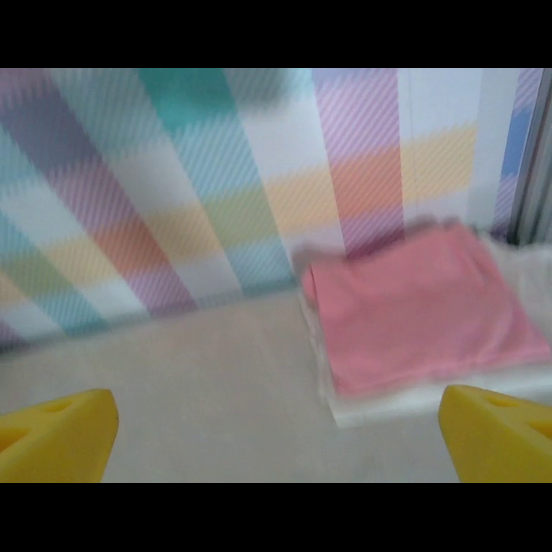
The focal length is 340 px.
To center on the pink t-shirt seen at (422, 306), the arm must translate right.
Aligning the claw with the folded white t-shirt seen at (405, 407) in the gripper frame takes 5 inches to the right and 8 inches down.
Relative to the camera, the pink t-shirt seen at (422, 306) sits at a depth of 15 inches.
